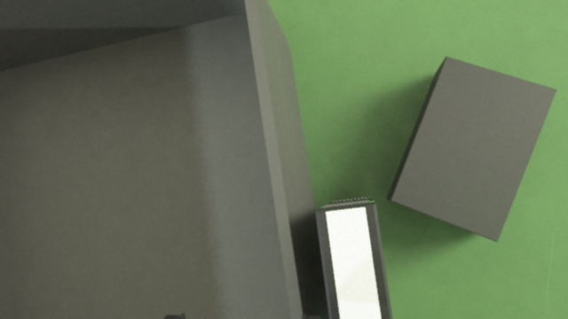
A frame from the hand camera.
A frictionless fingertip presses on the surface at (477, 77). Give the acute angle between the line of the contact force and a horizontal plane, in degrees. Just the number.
90

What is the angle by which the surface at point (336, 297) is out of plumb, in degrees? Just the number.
90

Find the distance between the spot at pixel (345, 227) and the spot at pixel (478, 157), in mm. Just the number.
79

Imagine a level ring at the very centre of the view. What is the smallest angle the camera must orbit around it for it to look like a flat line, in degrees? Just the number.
78

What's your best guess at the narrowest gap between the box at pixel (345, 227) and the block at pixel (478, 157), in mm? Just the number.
8

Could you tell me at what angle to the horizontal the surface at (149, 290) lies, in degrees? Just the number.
0

